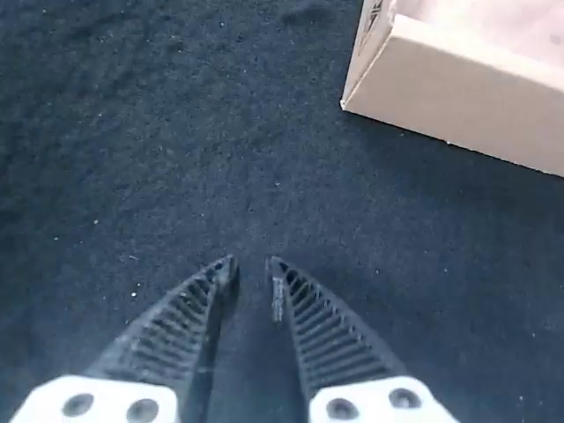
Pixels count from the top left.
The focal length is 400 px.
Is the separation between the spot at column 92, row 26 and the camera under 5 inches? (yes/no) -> No
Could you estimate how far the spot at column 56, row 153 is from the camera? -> Approximately 6.5 inches
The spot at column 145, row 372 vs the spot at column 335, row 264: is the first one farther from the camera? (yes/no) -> No
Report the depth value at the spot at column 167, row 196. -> Approximately 6.6 inches
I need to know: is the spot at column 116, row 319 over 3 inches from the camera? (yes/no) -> Yes
